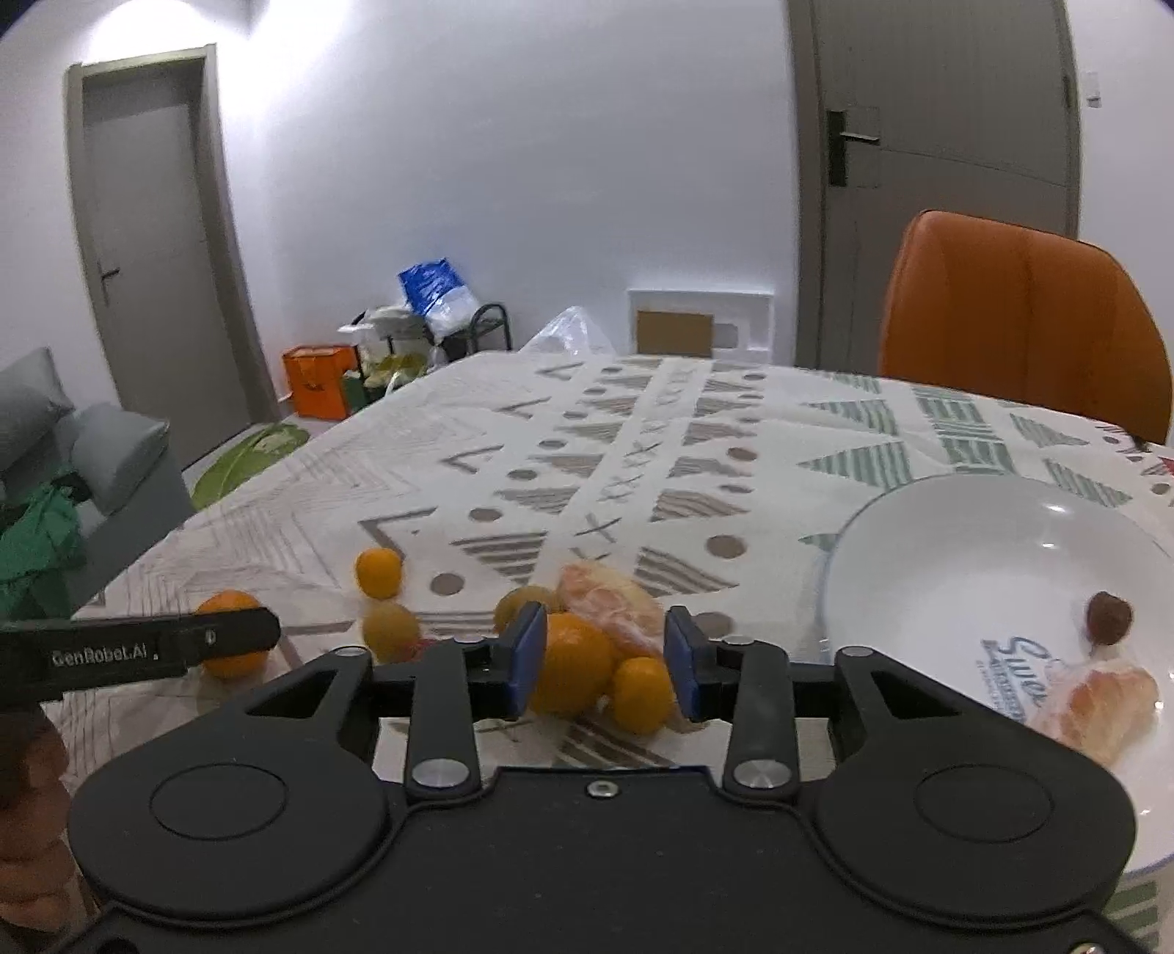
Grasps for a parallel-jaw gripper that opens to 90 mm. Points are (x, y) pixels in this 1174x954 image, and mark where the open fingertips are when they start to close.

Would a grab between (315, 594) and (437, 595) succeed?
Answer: No

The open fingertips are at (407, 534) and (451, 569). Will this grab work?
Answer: No

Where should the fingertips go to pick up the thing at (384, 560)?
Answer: [[325, 578], [444, 577]]

